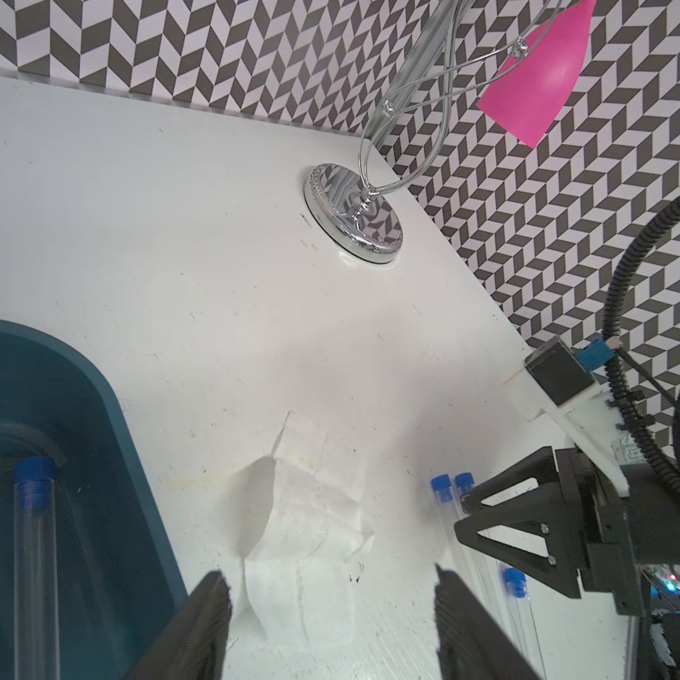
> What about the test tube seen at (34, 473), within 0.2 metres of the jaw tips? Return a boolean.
True
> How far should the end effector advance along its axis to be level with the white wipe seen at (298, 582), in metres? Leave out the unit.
0.090
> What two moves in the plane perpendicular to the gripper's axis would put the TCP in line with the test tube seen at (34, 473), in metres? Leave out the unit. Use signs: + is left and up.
[0.133, -0.039]
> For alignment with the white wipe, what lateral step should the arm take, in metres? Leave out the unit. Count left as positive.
0.008
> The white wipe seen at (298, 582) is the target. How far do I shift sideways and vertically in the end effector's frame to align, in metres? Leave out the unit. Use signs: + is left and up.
[0.008, -0.132]
